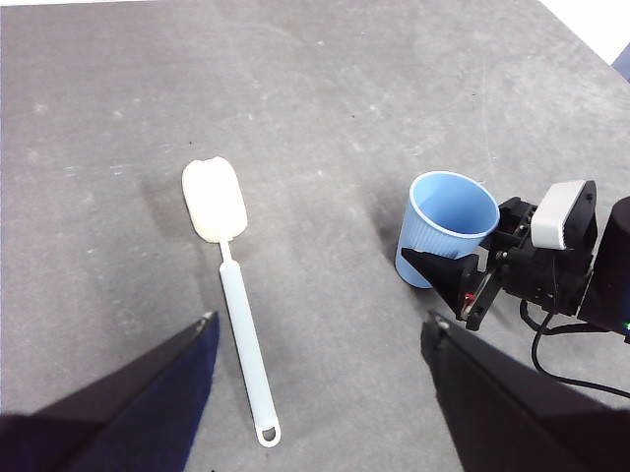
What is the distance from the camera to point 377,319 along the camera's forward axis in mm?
458

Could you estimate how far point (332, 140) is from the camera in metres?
0.60

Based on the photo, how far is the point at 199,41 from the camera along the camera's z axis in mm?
652

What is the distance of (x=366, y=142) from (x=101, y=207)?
33.9cm

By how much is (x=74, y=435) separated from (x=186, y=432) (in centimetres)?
4.4

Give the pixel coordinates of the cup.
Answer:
(444, 226)

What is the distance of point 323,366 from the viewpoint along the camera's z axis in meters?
0.42

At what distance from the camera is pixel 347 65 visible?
703 mm

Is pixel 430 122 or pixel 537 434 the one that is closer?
pixel 537 434

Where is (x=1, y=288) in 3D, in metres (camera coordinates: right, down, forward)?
(-0.280, 0.045, 0.392)

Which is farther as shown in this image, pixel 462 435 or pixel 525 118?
pixel 525 118

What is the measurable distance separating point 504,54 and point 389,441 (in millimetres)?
732

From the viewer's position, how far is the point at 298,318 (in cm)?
44.0

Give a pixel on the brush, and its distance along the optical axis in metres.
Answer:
[235, 304], 0.407 metres

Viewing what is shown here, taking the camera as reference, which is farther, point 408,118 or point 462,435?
point 408,118

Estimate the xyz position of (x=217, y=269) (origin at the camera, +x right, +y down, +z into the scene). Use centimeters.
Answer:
(-10.6, 3.4, 45.0)

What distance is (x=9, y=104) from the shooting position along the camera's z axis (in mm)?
509

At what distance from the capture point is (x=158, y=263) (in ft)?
1.45

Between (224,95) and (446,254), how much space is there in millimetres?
370
